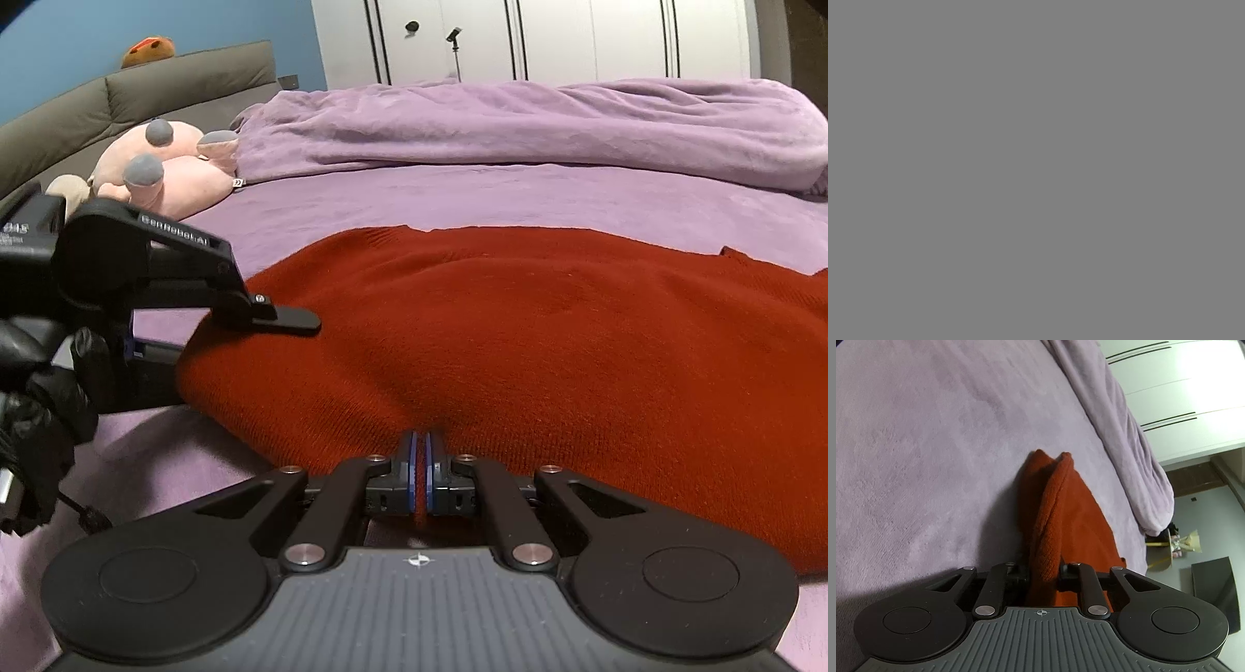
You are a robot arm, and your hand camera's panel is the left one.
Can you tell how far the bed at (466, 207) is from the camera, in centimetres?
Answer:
The bed at (466, 207) sits about 41.3 cm away.
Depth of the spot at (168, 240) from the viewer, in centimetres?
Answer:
Roughly 13.4 cm.
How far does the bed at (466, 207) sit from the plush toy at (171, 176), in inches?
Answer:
It comes to 25.8 in.
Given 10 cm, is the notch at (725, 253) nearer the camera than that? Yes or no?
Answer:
no
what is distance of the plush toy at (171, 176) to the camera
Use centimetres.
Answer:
The depth is 63.6 cm.
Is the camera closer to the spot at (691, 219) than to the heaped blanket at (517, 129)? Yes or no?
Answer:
yes
